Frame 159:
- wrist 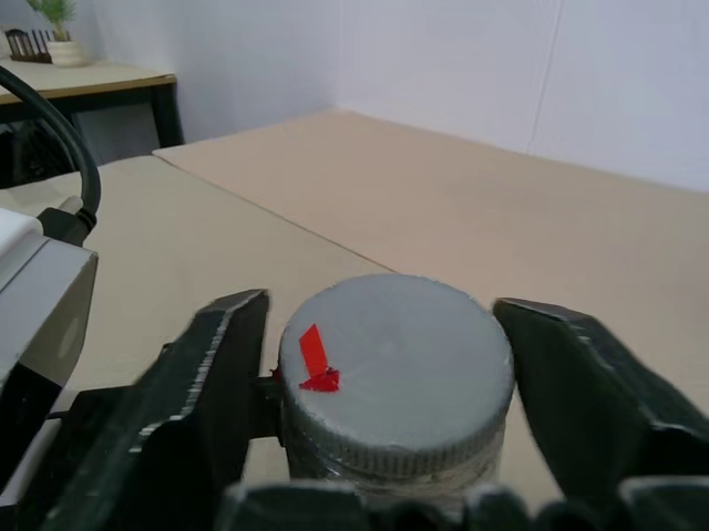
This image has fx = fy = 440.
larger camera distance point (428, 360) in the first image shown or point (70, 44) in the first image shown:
point (70, 44) in the first image shown
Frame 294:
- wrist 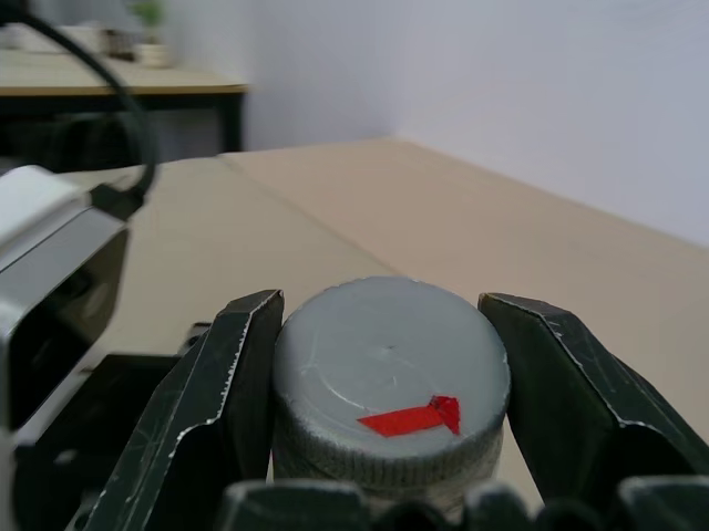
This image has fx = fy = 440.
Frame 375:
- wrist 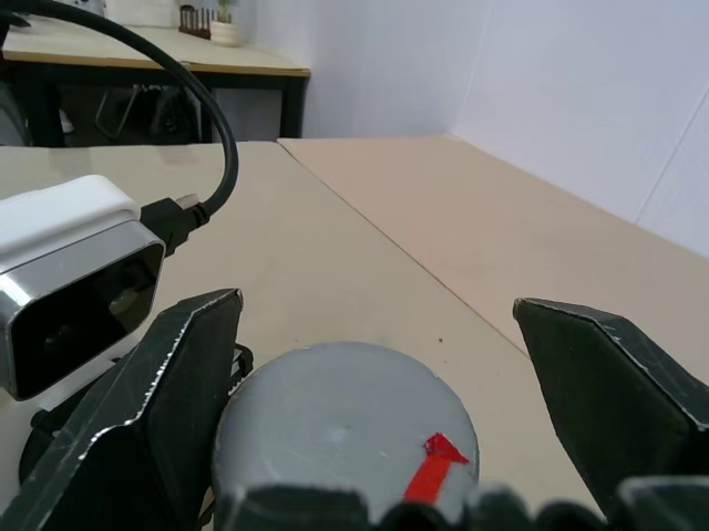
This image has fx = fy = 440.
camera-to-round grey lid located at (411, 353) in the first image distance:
8 centimetres
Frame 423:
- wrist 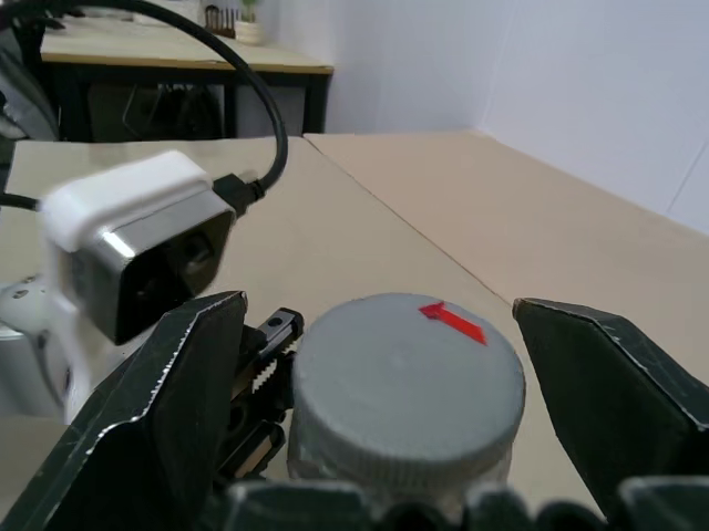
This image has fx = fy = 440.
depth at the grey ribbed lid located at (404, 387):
8 centimetres
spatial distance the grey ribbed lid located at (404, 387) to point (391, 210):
45 centimetres
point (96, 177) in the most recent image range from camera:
12 centimetres
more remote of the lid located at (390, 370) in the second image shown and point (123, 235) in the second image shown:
point (123, 235) in the second image shown
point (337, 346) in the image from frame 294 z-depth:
8 centimetres
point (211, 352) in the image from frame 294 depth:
7 centimetres
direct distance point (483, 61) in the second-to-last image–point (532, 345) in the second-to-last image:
81 centimetres
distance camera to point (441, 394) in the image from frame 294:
7 centimetres
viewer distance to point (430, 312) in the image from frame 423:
9 centimetres
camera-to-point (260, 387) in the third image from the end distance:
7 centimetres
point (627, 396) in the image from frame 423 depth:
7 centimetres
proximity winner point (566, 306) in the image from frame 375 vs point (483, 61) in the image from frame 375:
point (566, 306) in the image from frame 375
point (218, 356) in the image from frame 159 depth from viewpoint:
7 centimetres
